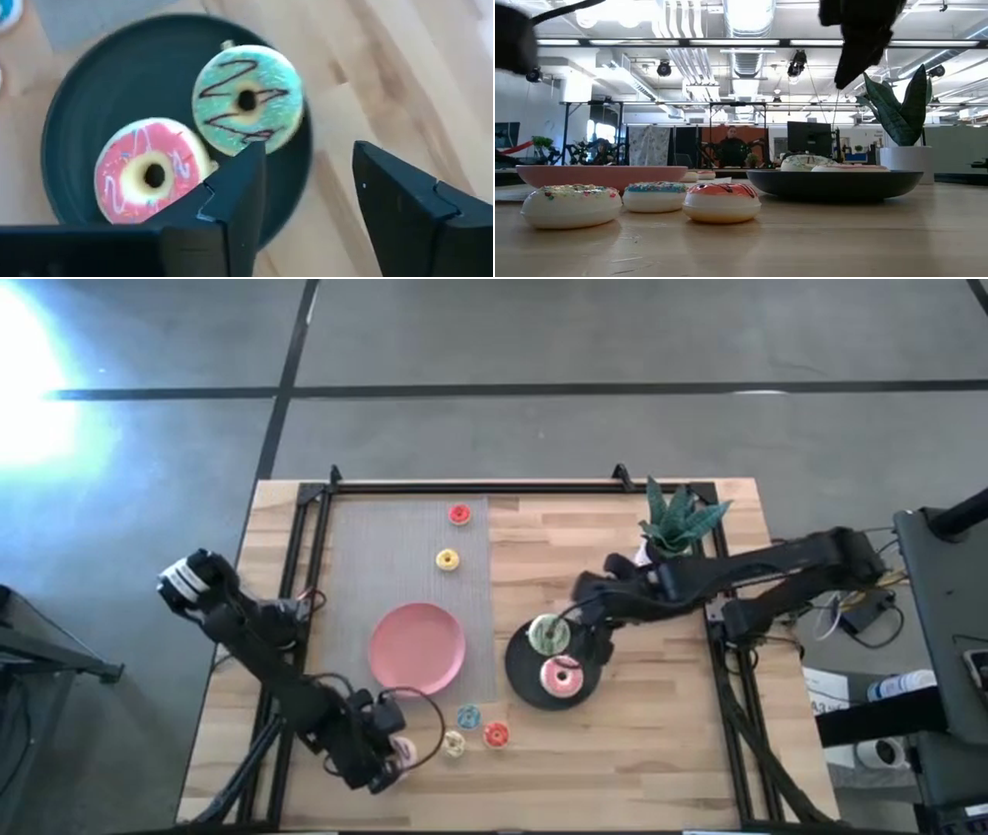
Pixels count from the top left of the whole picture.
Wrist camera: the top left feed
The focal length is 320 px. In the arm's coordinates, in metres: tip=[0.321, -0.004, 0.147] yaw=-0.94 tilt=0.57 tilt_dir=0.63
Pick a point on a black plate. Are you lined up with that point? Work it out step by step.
Black plate: pixel (80, 106)
Where the gripper would land: (301, 167)
Offset right in the image ~ -0.174 m
Offset up in the image ~ 0.048 m
Image right, in the arm's axes = (cos(yaw), sin(yaw)) = (cos(-0.94), sin(-0.94)) = (0.590, -0.808)
Image up, in the arm's axes = (-sin(yaw), cos(yaw)) = (0.808, 0.590)
Move = offset right * image right + offset up * image up = -0.174 * (0.590, -0.808) + 0.048 * (0.808, 0.590) = (-0.064, 0.169) m
Target = tip + move = (0.321, -0.004) + (-0.064, 0.169) = (0.257, 0.165) m
Length of the move = sqrt((-0.064)**2 + 0.169**2) = 0.181 m
Lined up (within 0.02 m)? 0.181 >= 0.02, so no
